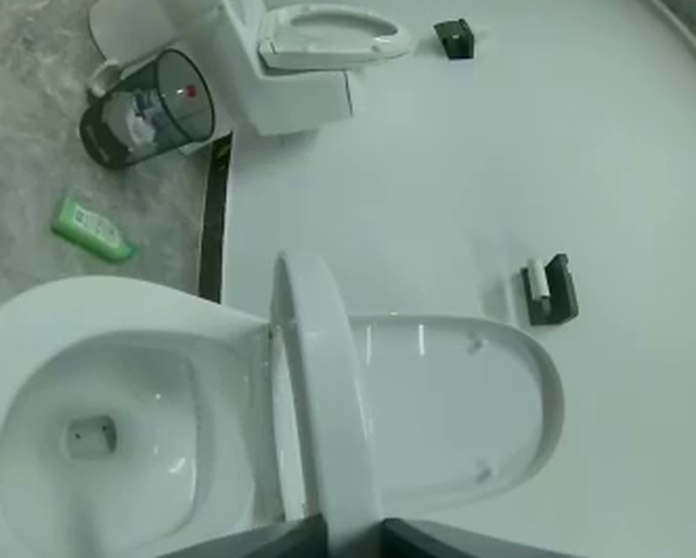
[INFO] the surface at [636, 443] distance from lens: 61.0 centimetres
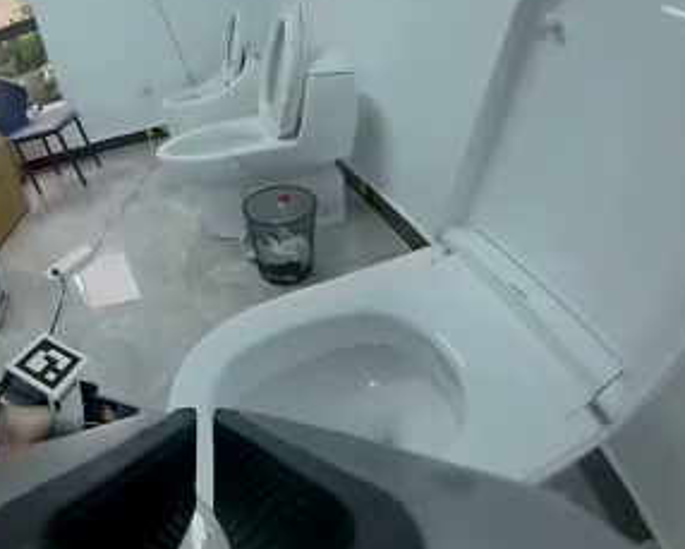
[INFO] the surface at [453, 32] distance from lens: 86.1 centimetres
